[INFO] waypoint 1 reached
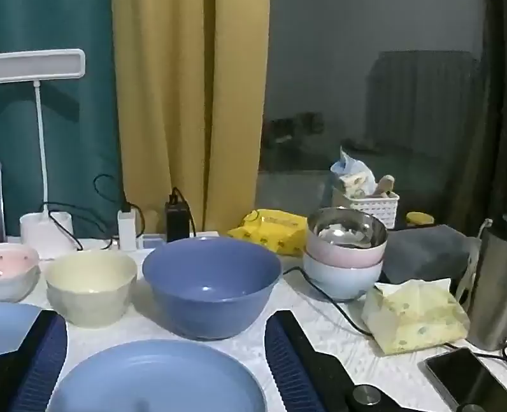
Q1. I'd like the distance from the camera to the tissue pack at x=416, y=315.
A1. Around 425 mm

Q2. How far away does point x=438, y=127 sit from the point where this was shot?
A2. Around 1230 mm

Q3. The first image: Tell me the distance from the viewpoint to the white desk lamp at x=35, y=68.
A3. Around 490 mm

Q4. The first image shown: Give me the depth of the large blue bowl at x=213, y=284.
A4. Around 523 mm

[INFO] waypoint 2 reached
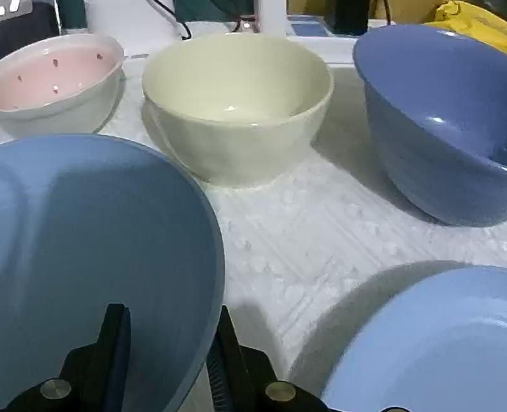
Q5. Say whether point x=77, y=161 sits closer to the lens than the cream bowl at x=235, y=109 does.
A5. Yes

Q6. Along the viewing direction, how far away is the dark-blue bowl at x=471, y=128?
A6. Around 275 mm

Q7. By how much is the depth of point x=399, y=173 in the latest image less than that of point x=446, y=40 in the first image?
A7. 911 mm

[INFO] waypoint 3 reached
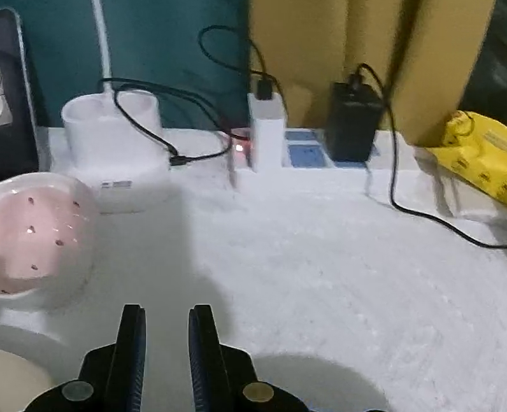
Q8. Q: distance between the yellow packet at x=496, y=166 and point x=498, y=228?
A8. Around 61 mm

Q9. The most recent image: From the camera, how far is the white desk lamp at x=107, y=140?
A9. Around 330 mm

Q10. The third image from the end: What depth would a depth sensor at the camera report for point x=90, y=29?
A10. Around 577 mm

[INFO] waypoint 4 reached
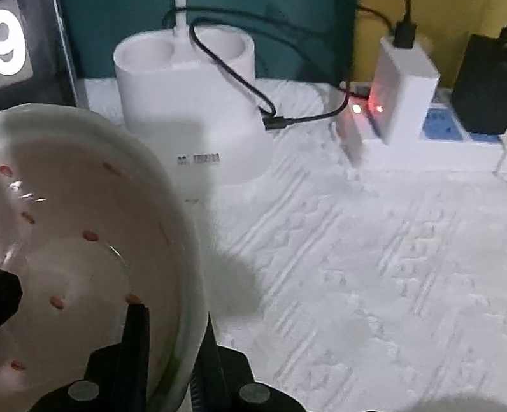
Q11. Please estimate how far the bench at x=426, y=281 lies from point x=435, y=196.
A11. Around 67 mm

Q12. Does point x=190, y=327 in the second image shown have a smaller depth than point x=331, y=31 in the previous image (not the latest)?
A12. Yes

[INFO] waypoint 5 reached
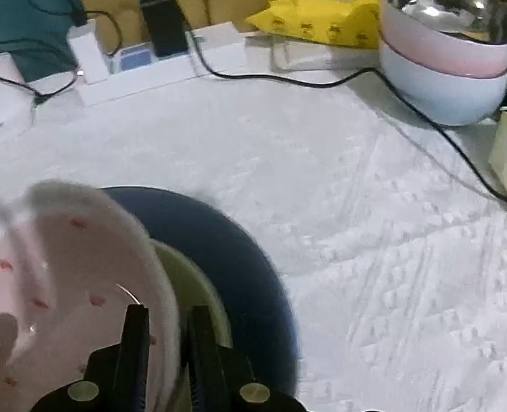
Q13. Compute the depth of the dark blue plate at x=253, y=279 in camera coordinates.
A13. Around 140 mm

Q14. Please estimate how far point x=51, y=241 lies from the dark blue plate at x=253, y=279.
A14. Around 83 mm

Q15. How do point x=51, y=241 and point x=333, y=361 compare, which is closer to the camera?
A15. Point x=51, y=241

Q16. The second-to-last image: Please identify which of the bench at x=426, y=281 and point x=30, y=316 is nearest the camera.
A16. Point x=30, y=316

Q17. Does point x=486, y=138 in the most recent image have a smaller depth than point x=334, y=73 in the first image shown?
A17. Yes

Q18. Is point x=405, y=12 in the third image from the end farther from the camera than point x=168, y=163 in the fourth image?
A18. Yes

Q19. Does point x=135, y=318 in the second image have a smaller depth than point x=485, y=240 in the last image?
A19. Yes

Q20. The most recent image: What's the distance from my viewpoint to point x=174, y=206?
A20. Around 168 mm

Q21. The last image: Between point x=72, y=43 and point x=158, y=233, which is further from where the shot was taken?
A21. Point x=72, y=43

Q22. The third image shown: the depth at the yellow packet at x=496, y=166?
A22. Around 330 mm

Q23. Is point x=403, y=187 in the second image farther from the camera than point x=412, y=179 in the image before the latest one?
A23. No

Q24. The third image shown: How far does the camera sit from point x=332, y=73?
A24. Around 347 mm

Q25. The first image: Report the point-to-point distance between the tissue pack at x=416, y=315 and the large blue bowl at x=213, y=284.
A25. Around 271 mm

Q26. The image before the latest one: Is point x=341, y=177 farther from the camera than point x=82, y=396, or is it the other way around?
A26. Point x=341, y=177

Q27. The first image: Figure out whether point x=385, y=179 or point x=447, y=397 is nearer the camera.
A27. Point x=447, y=397

